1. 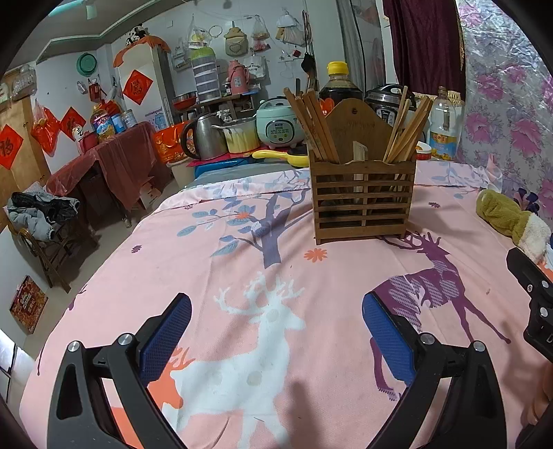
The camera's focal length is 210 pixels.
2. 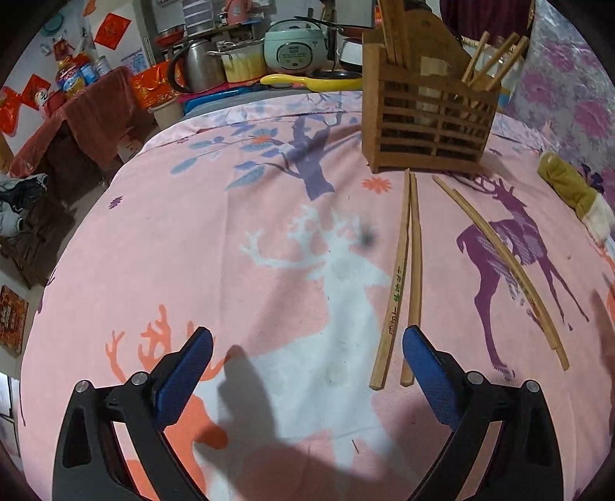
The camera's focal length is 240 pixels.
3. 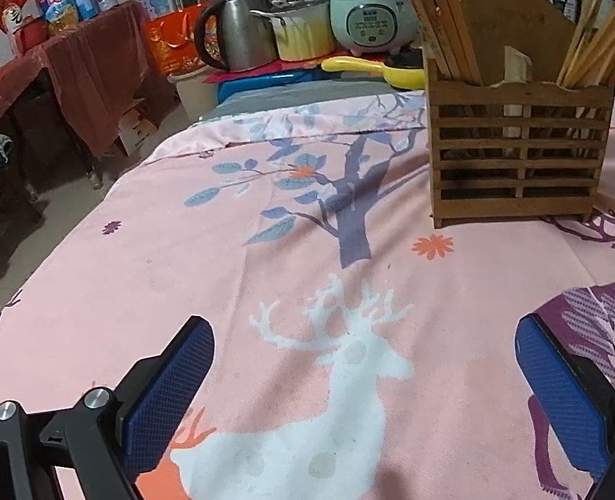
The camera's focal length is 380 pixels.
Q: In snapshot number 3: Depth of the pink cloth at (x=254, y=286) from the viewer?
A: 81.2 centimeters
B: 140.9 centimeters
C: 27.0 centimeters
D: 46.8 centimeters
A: C
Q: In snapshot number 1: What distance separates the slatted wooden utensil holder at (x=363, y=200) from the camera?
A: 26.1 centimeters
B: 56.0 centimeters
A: A
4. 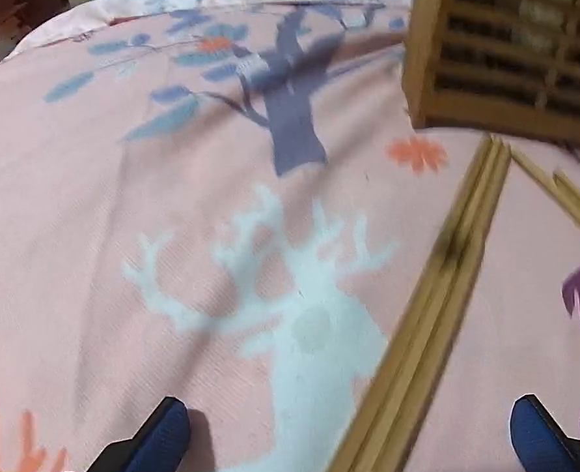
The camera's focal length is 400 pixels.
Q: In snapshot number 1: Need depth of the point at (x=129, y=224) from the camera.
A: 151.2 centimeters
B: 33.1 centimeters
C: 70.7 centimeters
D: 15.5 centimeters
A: A
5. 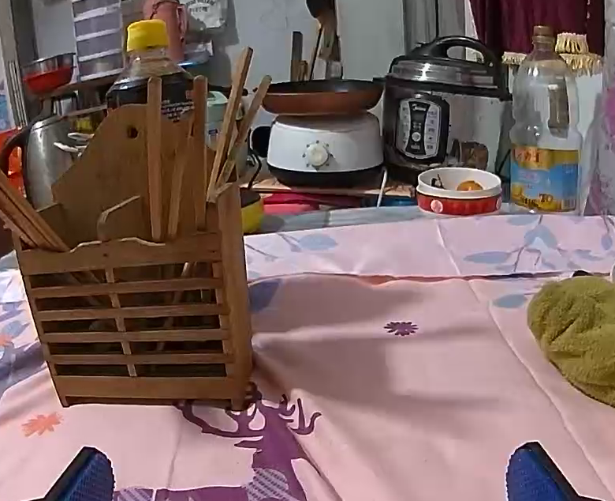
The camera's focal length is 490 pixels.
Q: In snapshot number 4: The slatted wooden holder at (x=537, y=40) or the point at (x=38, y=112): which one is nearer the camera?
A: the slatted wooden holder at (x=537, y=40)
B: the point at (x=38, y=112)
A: A
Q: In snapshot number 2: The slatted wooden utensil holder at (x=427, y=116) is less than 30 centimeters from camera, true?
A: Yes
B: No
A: A
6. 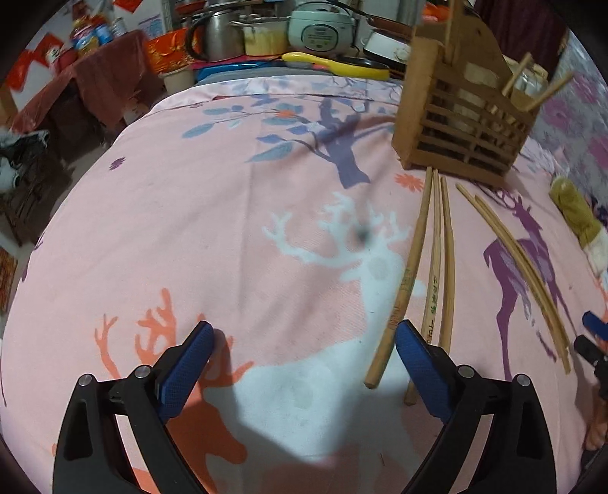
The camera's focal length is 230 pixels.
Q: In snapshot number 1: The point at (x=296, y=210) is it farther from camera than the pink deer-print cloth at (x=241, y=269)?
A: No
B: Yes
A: B
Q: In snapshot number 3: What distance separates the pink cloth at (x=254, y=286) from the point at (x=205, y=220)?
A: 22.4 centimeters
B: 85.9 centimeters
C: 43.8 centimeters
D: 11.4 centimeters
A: D
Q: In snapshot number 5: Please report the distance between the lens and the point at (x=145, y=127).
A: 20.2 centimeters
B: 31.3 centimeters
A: B
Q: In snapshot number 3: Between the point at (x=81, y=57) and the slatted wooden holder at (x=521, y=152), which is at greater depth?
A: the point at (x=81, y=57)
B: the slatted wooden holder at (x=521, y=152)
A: A
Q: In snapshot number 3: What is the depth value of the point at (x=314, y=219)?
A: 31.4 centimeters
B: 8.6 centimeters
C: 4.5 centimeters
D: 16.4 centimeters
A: A
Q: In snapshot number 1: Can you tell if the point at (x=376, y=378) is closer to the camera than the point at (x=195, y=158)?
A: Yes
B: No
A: A
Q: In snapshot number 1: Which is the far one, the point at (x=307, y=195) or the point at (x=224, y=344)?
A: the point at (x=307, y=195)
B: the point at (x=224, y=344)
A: A
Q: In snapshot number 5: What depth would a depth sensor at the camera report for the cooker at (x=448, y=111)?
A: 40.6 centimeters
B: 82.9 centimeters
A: B
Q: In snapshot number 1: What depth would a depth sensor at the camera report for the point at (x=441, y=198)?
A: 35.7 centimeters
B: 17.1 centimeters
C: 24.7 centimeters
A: A
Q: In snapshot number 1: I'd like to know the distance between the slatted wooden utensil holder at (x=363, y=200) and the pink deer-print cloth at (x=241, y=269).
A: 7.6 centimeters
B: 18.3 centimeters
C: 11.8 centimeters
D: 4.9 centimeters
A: B
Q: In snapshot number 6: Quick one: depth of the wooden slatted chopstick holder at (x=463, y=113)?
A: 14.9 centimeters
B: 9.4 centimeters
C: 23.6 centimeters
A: A
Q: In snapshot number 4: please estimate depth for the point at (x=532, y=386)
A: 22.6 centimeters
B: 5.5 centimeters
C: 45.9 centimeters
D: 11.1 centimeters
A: D
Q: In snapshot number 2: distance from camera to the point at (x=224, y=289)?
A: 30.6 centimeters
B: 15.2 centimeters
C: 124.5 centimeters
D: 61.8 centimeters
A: B
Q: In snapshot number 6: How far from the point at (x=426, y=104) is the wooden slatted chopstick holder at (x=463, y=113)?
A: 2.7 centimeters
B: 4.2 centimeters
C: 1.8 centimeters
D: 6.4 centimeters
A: B
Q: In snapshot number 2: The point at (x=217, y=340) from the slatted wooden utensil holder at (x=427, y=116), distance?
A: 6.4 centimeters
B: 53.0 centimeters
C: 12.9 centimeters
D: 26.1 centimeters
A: D
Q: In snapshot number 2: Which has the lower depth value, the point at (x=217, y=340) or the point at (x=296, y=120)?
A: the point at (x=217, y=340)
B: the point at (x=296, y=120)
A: A
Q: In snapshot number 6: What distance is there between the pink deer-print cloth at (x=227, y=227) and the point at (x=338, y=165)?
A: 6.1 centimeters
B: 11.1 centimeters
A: B
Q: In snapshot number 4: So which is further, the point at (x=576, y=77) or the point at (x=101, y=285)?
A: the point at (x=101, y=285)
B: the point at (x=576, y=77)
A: B
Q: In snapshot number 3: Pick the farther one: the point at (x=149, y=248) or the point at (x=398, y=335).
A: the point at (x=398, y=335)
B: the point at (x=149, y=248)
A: B
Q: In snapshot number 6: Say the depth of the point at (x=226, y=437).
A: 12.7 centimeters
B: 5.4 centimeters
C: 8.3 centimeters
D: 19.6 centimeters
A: C
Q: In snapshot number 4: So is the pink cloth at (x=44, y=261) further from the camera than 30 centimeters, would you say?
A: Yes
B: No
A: B
